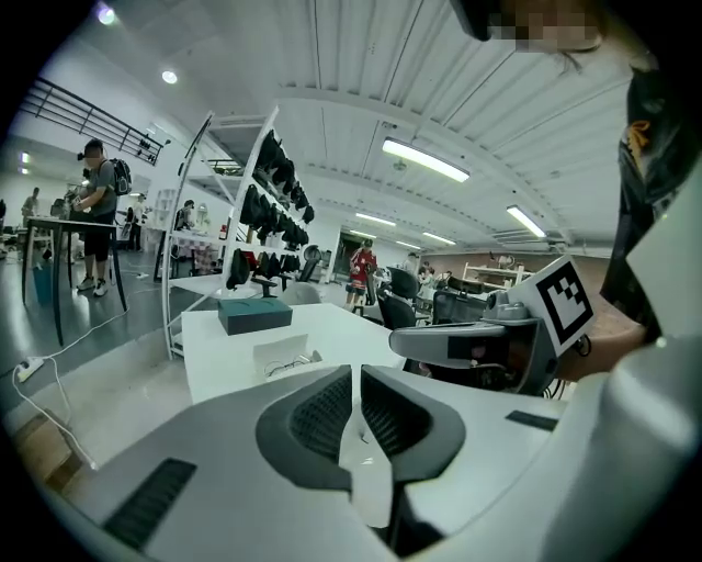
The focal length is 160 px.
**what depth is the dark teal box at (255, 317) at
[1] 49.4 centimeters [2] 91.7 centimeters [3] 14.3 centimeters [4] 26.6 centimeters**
1

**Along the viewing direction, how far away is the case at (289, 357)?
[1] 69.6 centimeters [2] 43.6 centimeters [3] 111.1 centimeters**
2

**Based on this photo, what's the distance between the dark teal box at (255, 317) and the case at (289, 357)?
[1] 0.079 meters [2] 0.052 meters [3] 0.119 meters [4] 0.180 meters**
4

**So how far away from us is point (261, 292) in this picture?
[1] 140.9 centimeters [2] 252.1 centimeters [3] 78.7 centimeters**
1

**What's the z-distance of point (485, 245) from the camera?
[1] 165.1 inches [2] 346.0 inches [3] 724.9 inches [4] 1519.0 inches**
1

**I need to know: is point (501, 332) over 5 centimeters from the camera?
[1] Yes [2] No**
1

